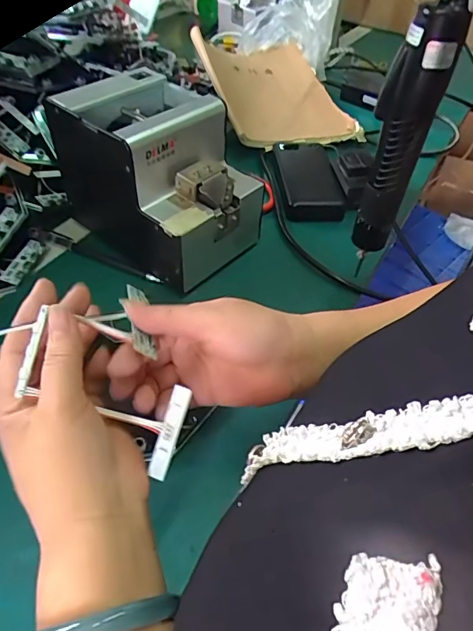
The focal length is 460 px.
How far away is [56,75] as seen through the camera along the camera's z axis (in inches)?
23.42

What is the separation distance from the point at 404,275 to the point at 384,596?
112.0 cm

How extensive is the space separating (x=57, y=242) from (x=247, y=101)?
508mm

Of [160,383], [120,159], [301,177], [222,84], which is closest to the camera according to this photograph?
[160,383]

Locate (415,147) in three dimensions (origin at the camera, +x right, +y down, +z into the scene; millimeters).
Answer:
(147, -138, 375)

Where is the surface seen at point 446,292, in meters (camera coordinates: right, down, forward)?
(0.125, -0.014, 0.272)

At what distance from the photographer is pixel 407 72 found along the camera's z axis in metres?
0.344

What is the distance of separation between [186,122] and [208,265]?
13.8 cm

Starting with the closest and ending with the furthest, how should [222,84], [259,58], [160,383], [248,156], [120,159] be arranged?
1. [160,383]
2. [120,159]
3. [248,156]
4. [222,84]
5. [259,58]

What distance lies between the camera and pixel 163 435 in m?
0.262

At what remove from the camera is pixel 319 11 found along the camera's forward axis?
91.4 centimetres

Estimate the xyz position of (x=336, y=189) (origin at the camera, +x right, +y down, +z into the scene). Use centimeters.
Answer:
(12.6, -15.8, 57.1)

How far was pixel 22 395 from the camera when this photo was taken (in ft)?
0.832

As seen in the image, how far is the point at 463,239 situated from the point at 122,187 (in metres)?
1.048

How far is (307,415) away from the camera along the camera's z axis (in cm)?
28.6

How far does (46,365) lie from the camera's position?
0.248m

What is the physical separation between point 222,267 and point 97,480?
0.299 m

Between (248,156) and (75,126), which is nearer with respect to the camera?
(75,126)

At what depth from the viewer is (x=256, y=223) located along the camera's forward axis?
49.1 cm

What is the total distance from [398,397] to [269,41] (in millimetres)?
886

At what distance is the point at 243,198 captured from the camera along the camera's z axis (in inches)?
17.98

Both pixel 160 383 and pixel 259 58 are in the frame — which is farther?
pixel 259 58

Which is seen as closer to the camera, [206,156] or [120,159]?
[120,159]
